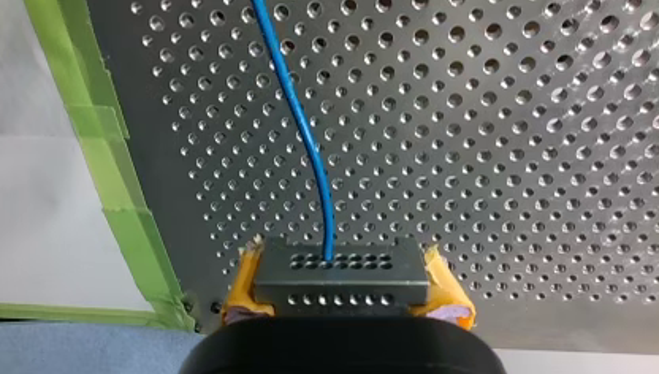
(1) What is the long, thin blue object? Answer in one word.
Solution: Cable
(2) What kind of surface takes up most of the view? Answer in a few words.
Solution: A perforated metal sheet
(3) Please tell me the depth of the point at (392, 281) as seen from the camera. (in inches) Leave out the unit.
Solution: 4.4
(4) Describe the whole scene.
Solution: A grey metal sheet full of round holes fills most of the view, with green tape along its left edge. A blue cable runs down from the top to a grey metal piece with small holes, which sits between two yellow-orange gripper fingers. A dark rounded shape is at the bottom, and a bluish surface shows in the lower left corner.
